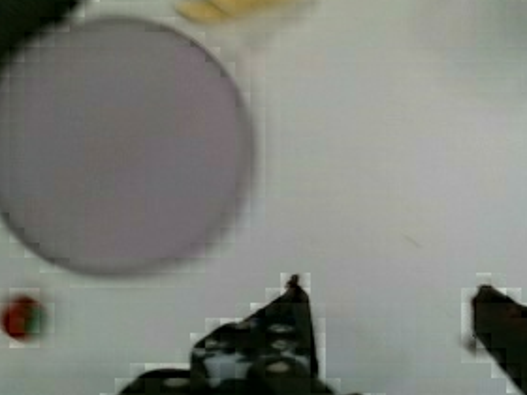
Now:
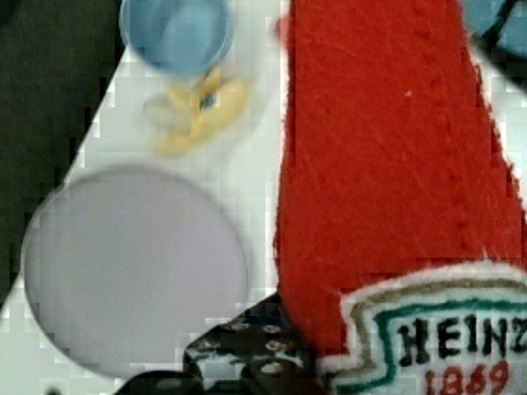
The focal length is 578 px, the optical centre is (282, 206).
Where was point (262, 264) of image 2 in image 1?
hidden
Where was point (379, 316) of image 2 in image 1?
out of view
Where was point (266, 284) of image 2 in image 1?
hidden
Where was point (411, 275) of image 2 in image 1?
out of view
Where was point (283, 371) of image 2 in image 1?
on the gripper
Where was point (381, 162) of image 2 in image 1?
out of view
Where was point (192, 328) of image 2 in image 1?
hidden
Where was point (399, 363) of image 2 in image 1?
out of view
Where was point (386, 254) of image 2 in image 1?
out of view
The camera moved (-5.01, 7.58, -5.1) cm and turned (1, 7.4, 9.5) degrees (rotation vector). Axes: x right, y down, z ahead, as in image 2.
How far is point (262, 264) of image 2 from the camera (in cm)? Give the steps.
Same point in image 1: hidden, so can't triangulate
Depth ≈ 57.7 cm
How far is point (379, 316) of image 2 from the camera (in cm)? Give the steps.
Same point in image 1: out of view, so can't triangulate
Depth ≈ 15.6 cm
